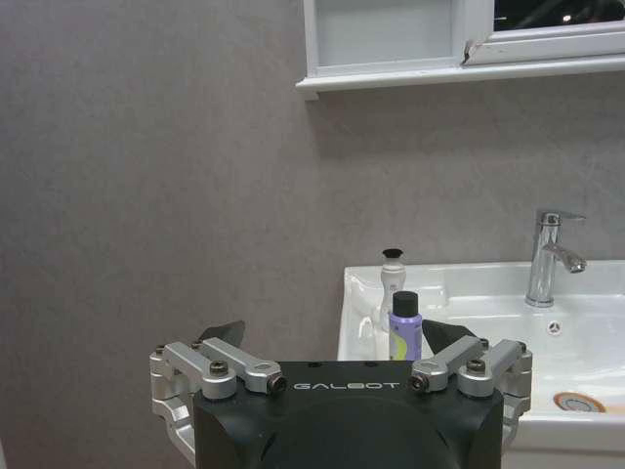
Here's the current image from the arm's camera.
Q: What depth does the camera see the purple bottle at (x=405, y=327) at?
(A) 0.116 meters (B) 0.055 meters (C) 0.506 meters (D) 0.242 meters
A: (C)
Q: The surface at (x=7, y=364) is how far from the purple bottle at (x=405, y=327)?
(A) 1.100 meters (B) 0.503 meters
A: (A)
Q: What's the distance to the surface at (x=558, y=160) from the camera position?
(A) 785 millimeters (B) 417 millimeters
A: (A)
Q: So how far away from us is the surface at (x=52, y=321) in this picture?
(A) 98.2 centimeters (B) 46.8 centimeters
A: (A)
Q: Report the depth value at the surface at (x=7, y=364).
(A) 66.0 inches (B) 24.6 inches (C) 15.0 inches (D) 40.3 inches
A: (D)
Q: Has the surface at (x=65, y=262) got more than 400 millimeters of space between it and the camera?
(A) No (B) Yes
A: (B)
